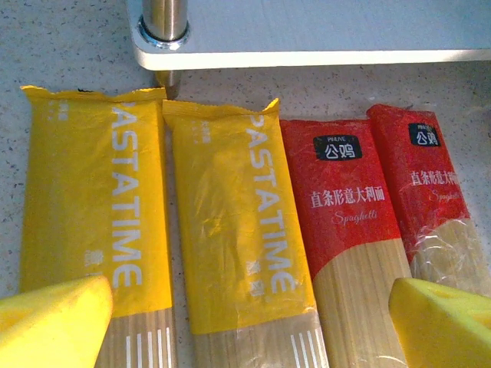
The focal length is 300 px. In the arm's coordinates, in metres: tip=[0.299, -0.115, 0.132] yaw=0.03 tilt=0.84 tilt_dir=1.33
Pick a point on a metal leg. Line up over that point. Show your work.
Metal leg: at (164, 15)
Spot straight below the gripper: (204, 289)
Error right in the picture ≈ -0.038 m
Error up in the picture ≈ 0.140 m
Picture right, in the arm's axes = (cos(yaw), sin(yaw)) = (cos(0.03), sin(0.03)) = (1.000, 0.030)
Picture up, in the arm's axes = (-sin(yaw), cos(yaw)) = (-0.030, 1.000)
Move = error right × picture right + error up × picture up = -0.038 × (1.000, 0.030) + 0.140 × (-0.030, 1.000) = (-0.042, 0.139) m
Goal = tip + move = (0.299, -0.115) + (-0.042, 0.139) = (0.257, 0.024) m
Length of the move = √((-0.042)² + 0.139²) = 0.145 m
Lined up to begin with (within 0.02 m)? 0.145 ≥ 0.02, so no
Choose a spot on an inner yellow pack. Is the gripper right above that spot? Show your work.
Inner yellow pack: at (248, 279)
Spot straight below the gripper: (204, 289)
Error right in the picture ≈ 0.027 m
Error up in the picture ≈ 0.006 m
Picture right, in the arm's axes = (cos(yaw), sin(yaw)) = (cos(0.03), sin(0.03)) = (1.000, 0.030)
Picture up, in the arm's axes = (-sin(yaw), cos(yaw)) = (-0.030, 1.000)
Move = error right × picture right + error up × picture up = 0.027 × (1.000, 0.030) + 0.006 × (-0.030, 1.000) = (0.027, 0.007) m
Goal = tip + move = (0.299, -0.115) + (0.027, 0.007) = (0.326, -0.108) m
Length of the move = √(0.027² + 0.007²) = 0.028 m
Lined up (within 0.02 m)? 0.028 ≥ 0.02, so no
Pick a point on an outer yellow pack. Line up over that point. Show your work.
Outer yellow pack: at (94, 216)
Spot straight below the gripper: (204, 289)
Error right in the picture ≈ -0.067 m
Error up in the picture ≈ 0.039 m
Picture right, in the arm's axes = (cos(yaw), sin(yaw)) = (cos(0.03), sin(0.03)) = (1.000, 0.030)
Picture up, in the arm's axes = (-sin(yaw), cos(yaw)) = (-0.030, 1.000)
Move = error right × picture right + error up × picture up = -0.067 × (1.000, 0.030) + 0.039 × (-0.030, 1.000) = (-0.068, 0.037) m
Goal = tip + move = (0.299, -0.115) + (-0.068, 0.037) = (0.231, -0.078) m
Length of the move = √((-0.068)² + 0.037²) = 0.077 m
Lined up to begin with (within 0.02 m)? 0.077 ≥ 0.02, so no
